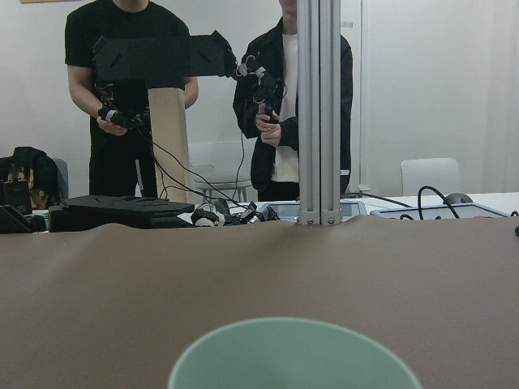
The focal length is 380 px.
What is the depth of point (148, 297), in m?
0.39
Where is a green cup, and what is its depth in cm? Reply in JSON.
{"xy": [269, 352], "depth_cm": 28.2}
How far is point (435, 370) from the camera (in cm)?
25.5
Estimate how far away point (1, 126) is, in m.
2.47
